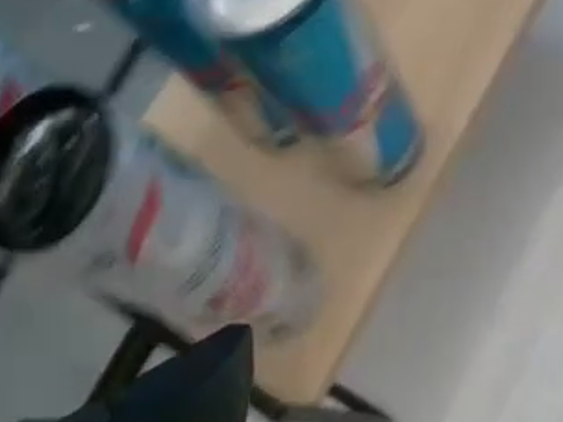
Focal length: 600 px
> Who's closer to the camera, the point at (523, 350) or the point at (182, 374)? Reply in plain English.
Between the point at (523, 350) and the point at (182, 374), the one more in the foreground is the point at (182, 374).
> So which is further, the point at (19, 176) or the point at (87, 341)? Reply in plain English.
In terms of distance to the camera, between the point at (19, 176) and the point at (87, 341) the larger belongs to the point at (87, 341).
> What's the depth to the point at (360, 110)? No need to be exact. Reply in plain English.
The point at (360, 110) is at a depth of 240mm.
